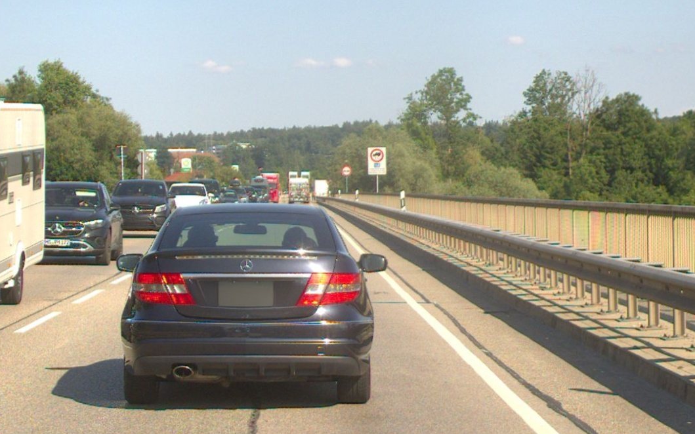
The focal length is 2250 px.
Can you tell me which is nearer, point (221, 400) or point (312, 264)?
point (312, 264)

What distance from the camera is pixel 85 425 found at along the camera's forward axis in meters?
13.6

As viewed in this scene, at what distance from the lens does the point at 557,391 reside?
1574cm

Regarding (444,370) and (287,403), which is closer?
(287,403)

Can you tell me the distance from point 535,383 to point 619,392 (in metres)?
0.91

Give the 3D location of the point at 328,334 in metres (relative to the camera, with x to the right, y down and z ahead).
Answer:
(-0.12, 0.73, 14.11)

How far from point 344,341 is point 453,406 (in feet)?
3.45

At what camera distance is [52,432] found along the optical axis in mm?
13235

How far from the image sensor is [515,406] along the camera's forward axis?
14.5 m

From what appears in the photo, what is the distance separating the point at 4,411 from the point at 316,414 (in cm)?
204

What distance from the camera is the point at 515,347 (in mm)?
19680

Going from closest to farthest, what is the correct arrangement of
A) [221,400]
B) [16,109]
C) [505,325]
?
[221,400] < [505,325] < [16,109]

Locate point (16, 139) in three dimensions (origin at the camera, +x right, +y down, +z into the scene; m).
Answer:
(-3.90, -0.91, 26.39)

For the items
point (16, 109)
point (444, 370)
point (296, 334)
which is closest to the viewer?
point (296, 334)

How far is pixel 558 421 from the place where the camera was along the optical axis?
13.7m

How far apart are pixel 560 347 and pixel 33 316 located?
703 centimetres

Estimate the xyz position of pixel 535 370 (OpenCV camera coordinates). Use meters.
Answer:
(1.46, 1.18, 17.48)

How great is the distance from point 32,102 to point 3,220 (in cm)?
239

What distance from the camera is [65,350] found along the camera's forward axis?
19402 millimetres

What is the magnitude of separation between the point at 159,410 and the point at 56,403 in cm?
71

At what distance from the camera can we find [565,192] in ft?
130

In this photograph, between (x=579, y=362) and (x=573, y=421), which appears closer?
(x=573, y=421)

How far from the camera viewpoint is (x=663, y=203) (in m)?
28.5
